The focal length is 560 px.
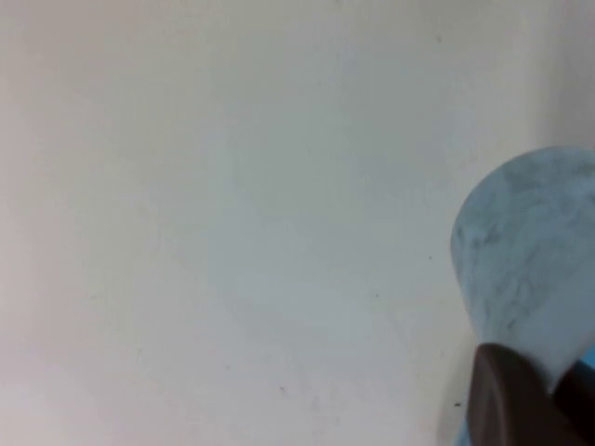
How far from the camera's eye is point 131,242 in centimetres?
25.1

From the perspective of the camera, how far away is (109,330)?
25.3 centimetres

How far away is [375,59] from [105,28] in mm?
119

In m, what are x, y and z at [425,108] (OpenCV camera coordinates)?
(0.059, -0.053, 0.245)

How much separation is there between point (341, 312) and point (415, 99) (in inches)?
3.91

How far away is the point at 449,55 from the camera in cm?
24.3

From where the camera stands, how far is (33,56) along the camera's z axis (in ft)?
0.82

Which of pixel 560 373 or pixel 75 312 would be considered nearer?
pixel 560 373

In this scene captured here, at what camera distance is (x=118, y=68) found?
24.9 centimetres

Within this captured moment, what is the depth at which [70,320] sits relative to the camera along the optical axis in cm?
25.3

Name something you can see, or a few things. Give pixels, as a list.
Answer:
- cup (530, 251)

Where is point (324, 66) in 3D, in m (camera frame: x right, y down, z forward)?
(0.015, -0.072, 0.247)

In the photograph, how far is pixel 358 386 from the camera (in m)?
0.25

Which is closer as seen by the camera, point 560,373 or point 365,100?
point 560,373

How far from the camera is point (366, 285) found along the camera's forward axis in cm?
25.0

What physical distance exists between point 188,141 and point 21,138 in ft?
0.24

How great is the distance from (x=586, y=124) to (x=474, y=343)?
0.11 metres
